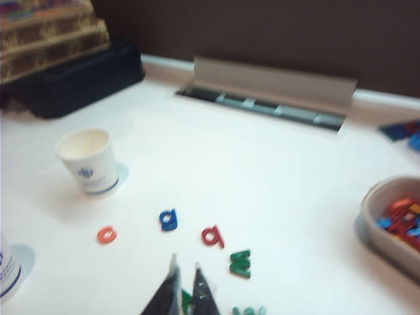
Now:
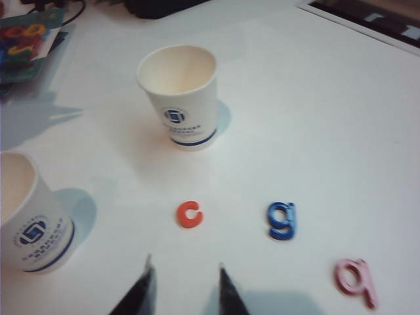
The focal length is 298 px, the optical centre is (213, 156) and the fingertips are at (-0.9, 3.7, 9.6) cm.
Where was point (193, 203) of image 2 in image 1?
[108, 227]
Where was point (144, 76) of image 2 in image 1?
[60, 151]
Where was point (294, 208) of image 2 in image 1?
[175, 210]
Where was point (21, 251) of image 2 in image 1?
out of view
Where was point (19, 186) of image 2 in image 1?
out of view
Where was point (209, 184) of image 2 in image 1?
[117, 213]
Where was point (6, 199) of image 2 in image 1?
out of view
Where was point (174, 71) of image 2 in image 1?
[80, 147]
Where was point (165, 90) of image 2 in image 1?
[76, 156]
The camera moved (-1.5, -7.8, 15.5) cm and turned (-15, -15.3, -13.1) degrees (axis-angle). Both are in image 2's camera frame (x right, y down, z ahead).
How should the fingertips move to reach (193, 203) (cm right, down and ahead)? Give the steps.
Match in image 1: (108, 227)
Lens distortion: small
Without the rotation = (108, 227) rotated by (15, 15.3, 13.1) degrees = (189, 131)
Shift in y = 131 - 203 = -72 px
Pixels from centre = 131 - 156 = -25 px
Depth = (focal length × move down - pixels from centre × move ahead) / shift = (298 × (-7.8) - (-25) × 15.5) / (-72) = (-2324.4 - (-387.5)) / (-72) = -1936.9 / (-72) = 26.9 cm
Right of the camera = (x - centre x) × depth / focal length = (193 - 213) × 26.9 / 298 = -1.8 cm
Down from the camera = (y - centre y) × depth / focal length = (203 - 156) × 26.9 / 298 = 4.2 cm
Offset = (right, down, depth) - fingertips = (-1.8, 4.2, 26.9) - (-0.9, 3.7, 9.6) = (-0.9, 0.5, 17.3) cm
Between the fingers? no
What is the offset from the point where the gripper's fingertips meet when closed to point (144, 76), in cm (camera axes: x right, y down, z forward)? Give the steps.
Match in image 1: (60, 151)
Lens distortion: small
Without the rotation = (60, 151) rotated by (15, 15.3, 13.1) degrees = (158, 50)
Shift in y = 50 - 76 = -26 px
Pixels from centre = 50 - 156 = -106 px
Depth = (focal length × move down - pixels from centre × move ahead) / shift = (298 × (-7.8) - (-106) × 15.5) / (-26) = (-2324.4 - (-1643)) / (-26) = -681.4 / (-26) = 26.2 cm
Right of the camera = (x - centre x) × depth / focal length = (144 - 213) × 26.2 / 298 = -6.1 cm
Down from the camera = (y - centre y) × depth / focal length = (76 - 156) × 26.2 / 298 = -7.0 cm
Offset = (right, down, depth) - fingertips = (-6.1, -7.0, 26.2) - (-0.9, 3.7, 9.6) = (-5.2, -10.7, 16.6) cm
Between the fingers? no
